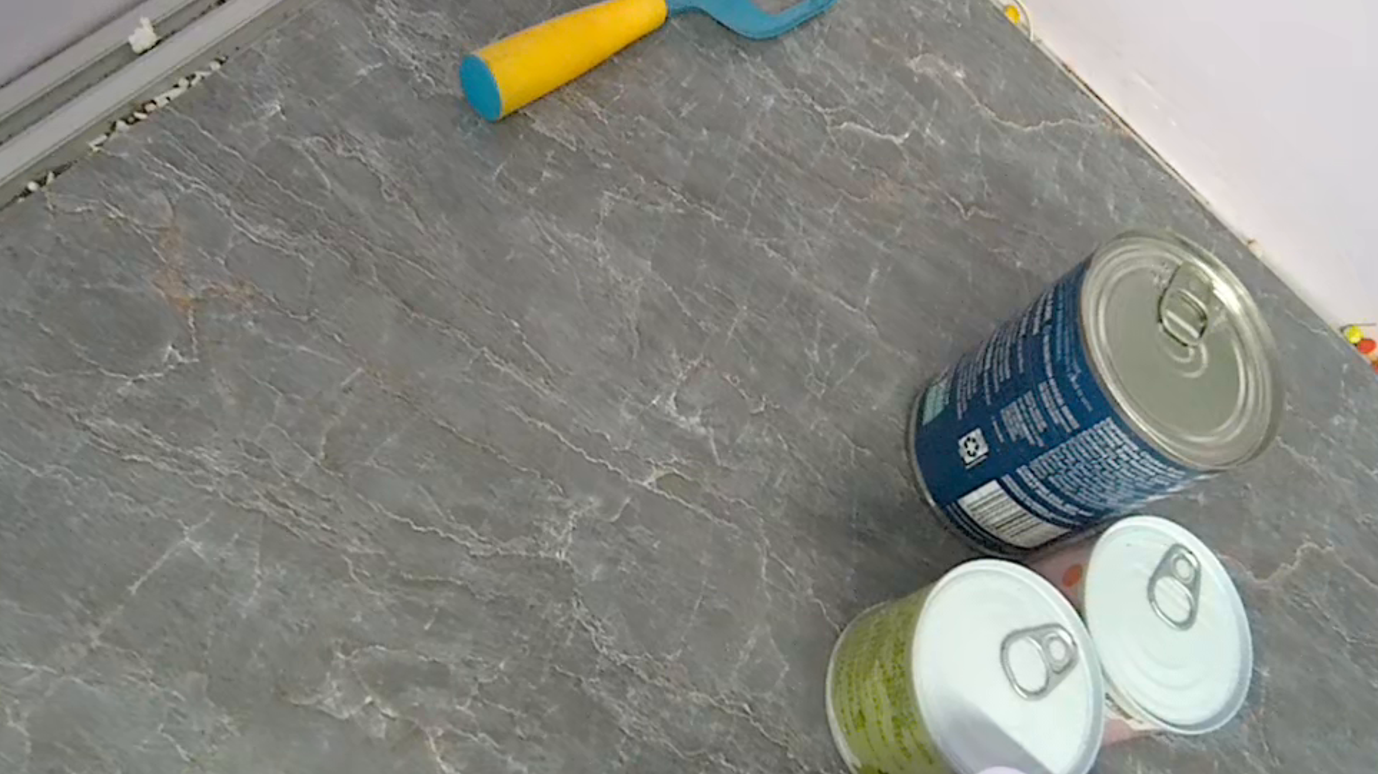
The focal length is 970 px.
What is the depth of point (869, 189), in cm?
45.8
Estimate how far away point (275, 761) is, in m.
0.297
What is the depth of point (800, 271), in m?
0.428
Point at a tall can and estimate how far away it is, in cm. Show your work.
Position in the image: (1109, 398)
Edge pixels: (1044, 292), (1136, 505)
Size in the image = √((1136 - 1044)² + (505 - 292)²) = 232 px
True size ≈ 7.7 cm
Depth = focal length · true size / size in the image = 970 · 7.7 / 232 = 32.2 cm
